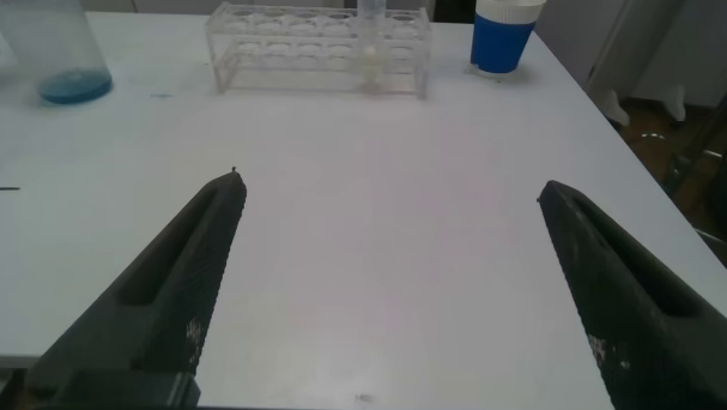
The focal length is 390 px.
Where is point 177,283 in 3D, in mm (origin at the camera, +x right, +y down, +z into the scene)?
(-38, 16, 78)

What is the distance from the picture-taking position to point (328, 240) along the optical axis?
29.0 cm

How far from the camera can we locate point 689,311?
76 mm

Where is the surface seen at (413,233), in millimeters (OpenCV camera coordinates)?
(38, 22, 298)

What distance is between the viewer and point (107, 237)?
286 mm

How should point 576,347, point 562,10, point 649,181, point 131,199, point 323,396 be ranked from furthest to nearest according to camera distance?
point 562,10 > point 649,181 > point 131,199 > point 576,347 > point 323,396

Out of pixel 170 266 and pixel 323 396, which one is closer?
pixel 170 266

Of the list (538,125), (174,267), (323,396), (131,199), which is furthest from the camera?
(538,125)

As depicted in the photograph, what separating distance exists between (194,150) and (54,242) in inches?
5.23

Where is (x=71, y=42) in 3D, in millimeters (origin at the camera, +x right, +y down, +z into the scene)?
(-292, -162, 382)

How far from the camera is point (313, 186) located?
13.04 inches

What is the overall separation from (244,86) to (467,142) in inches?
10.24

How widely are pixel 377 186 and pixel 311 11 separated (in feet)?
0.814

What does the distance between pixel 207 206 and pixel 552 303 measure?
0.237 m

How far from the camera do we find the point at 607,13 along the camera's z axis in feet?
4.372

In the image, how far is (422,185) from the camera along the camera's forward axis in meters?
0.337

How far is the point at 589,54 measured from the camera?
143.4cm

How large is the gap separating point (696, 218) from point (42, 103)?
1.653m

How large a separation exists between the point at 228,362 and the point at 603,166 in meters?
0.358

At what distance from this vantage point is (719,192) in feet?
4.003

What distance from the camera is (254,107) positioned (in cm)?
41.9

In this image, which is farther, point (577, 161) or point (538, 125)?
point (538, 125)
